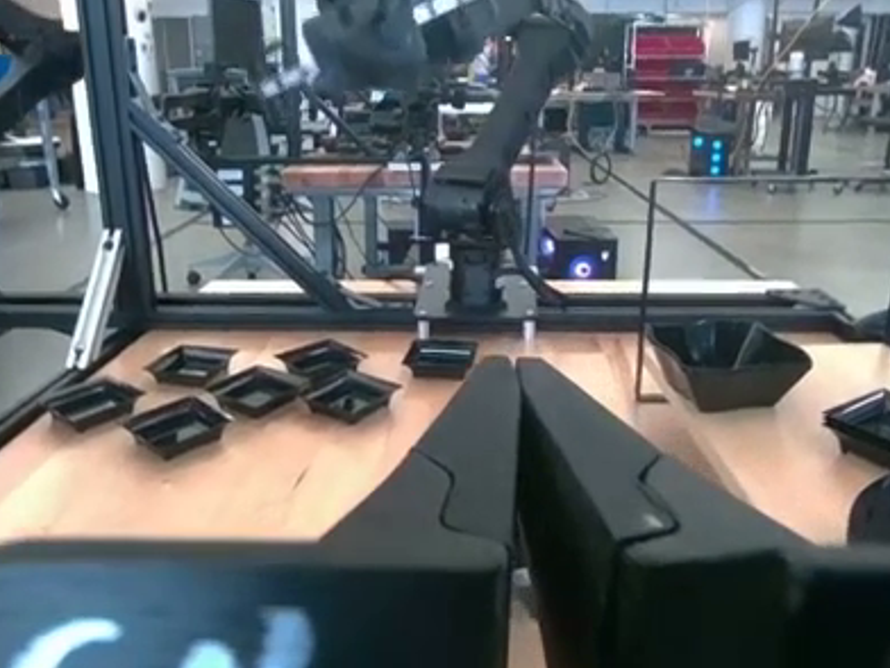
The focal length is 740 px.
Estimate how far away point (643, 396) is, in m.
0.568
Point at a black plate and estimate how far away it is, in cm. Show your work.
Pixel: (182, 426)
Opposite edges: (139, 442), (219, 411)
Size in the image = √((219 - 139)² + (442 - 411)²) = 86 px
True size ≈ 5.9 cm
Distance = focal length × true size / size in the image = 740 × 5.9 / 86 = 50.8 cm
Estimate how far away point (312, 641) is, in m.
0.035
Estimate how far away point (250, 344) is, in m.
0.701
